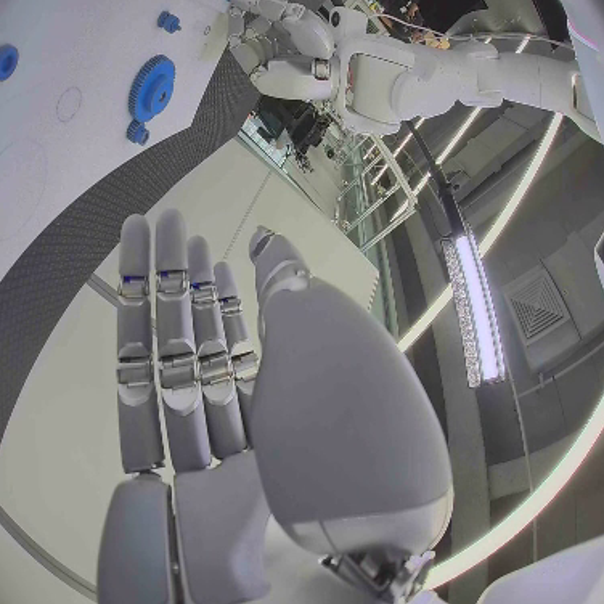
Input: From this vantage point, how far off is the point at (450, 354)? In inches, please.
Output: Seen from the camera, the point at (450, 354) lies at a depth of 66in.
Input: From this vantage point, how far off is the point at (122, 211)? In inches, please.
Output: Seen from the camera, the point at (122, 211) lies at a depth of 10in.
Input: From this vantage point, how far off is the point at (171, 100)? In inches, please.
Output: Seen from the camera, the point at (171, 100) lies at a depth of 8in.
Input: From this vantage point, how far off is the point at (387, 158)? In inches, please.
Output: Seen from the camera, the point at (387, 158) lies at a depth of 42in.
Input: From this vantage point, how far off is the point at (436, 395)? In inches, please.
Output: Seen from the camera, the point at (436, 395) lies at a depth of 65in.
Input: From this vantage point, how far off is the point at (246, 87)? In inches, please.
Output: Seen from the camera, the point at (246, 87) lies at a depth of 16in.
